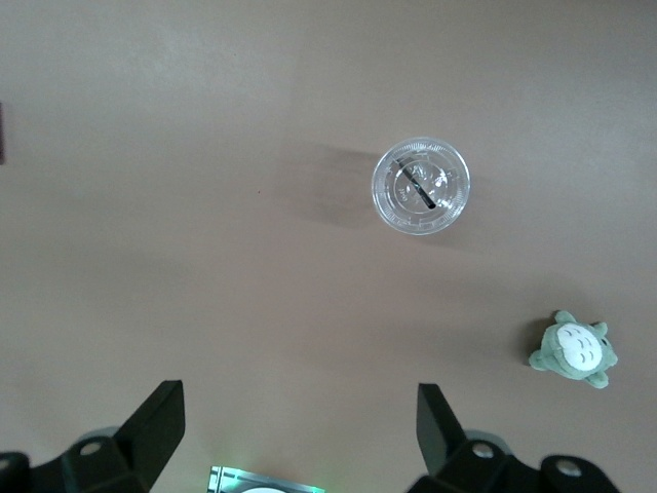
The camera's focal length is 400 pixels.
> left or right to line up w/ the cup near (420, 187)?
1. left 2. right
2.
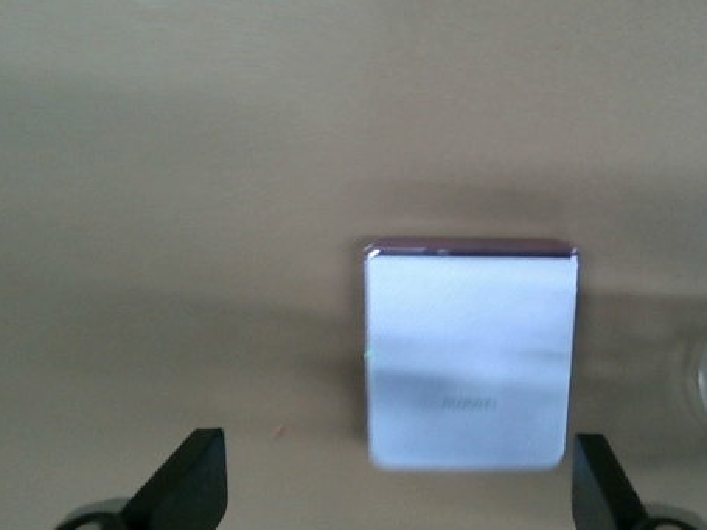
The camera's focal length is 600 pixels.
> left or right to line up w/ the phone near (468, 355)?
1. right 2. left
1.
